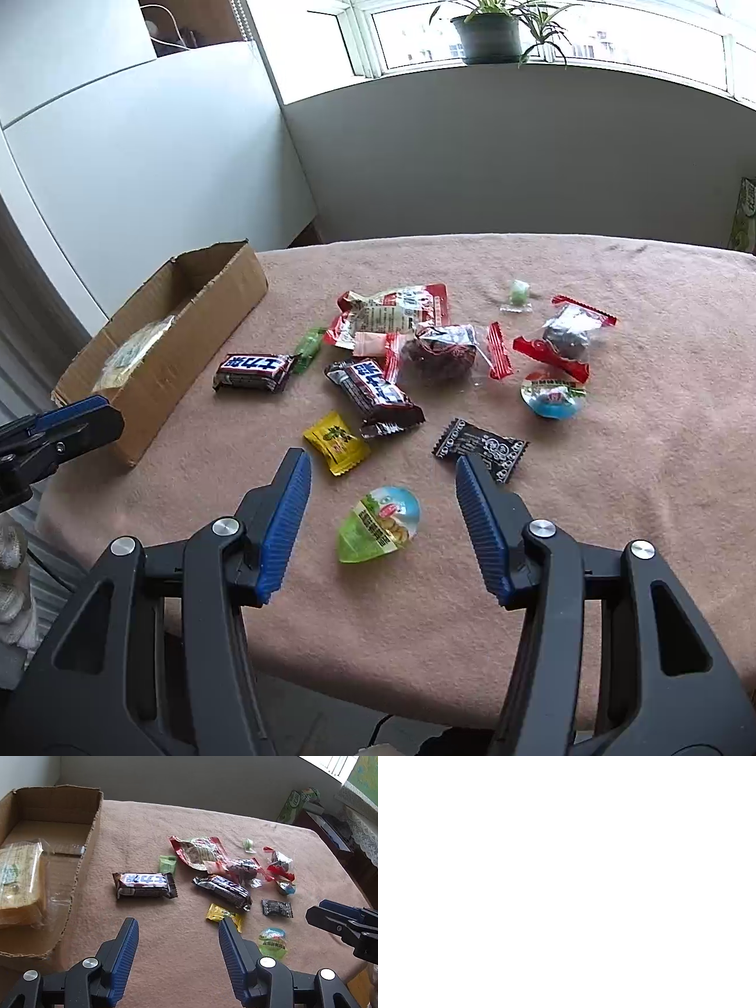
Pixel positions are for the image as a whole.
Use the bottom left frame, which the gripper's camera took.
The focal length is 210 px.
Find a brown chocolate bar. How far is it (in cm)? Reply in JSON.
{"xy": [145, 884], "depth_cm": 24.2}
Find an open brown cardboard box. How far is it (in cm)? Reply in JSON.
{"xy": [22, 805], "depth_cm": 27.1}
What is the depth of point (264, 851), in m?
0.40
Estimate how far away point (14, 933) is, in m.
0.16
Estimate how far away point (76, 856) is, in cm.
26.4
